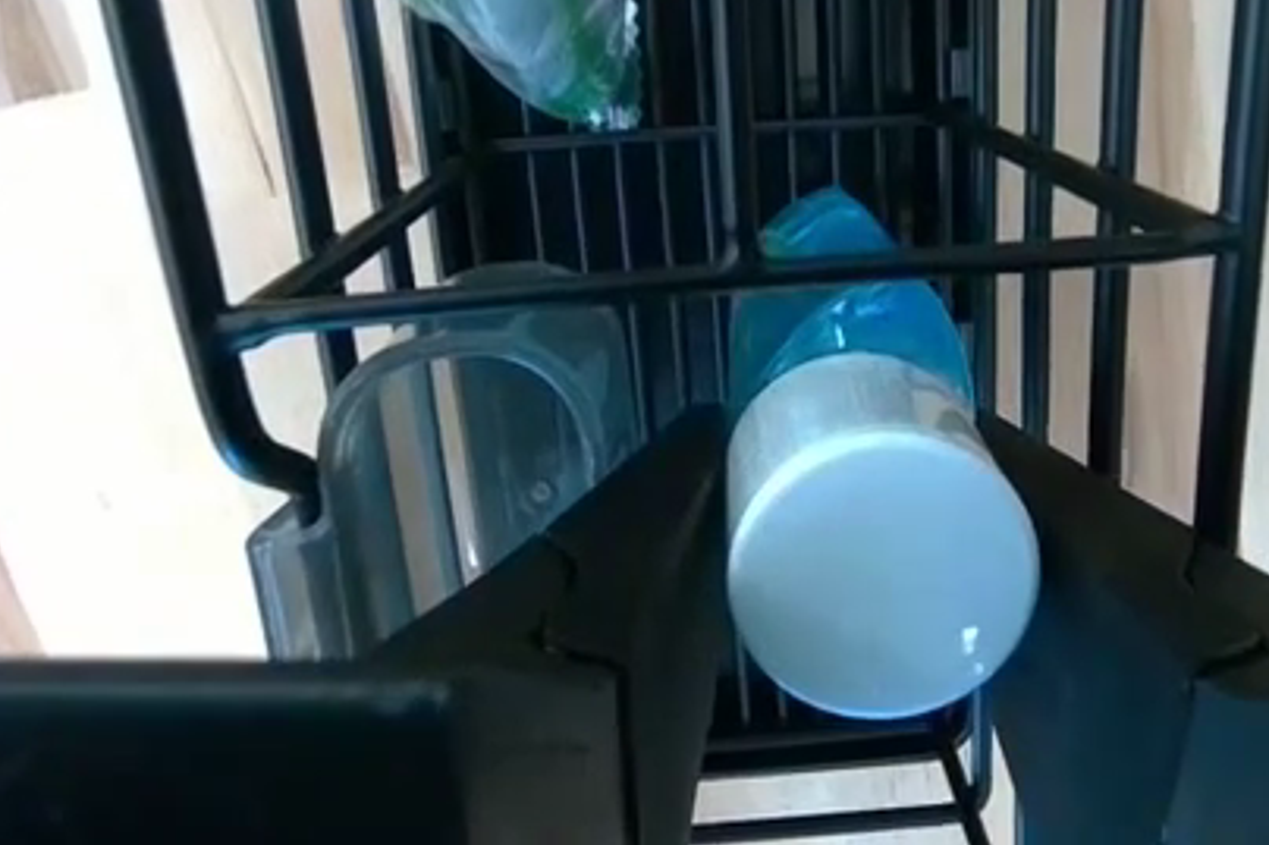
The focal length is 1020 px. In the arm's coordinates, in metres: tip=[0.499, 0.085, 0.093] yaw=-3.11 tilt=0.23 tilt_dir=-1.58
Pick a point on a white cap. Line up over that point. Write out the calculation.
White cap: pixel (874, 545)
Spot straight below the gripper: (842, 472)
Gap right in the image ~ -0.001 m
Gap up in the image ~ 0.005 m, after correcting for the viewing angle (in raw pixels, the point is below the landing spot)
Image right, in the arm's axes = (cos(yaw), sin(yaw)) = (cos(-3.11), sin(-3.11)) = (-1.000, -0.032)
Image up, in the arm's axes = (-sin(yaw), cos(yaw)) = (0.032, -1.000)
Move = gap right * image right + gap up * image up = -0.001 * (-1.000, -0.032) + 0.005 * (0.032, -1.000) = (0.001, -0.005) m
Goal = tip + move = (0.499, 0.085) + (0.001, -0.005) = (0.500, 0.080) m
Distance to move = sqrt(0.001**2 + (-0.005)**2) = 0.005 m
Already lined up (within 0.02 m)? 0.005 < 0.02, so yes
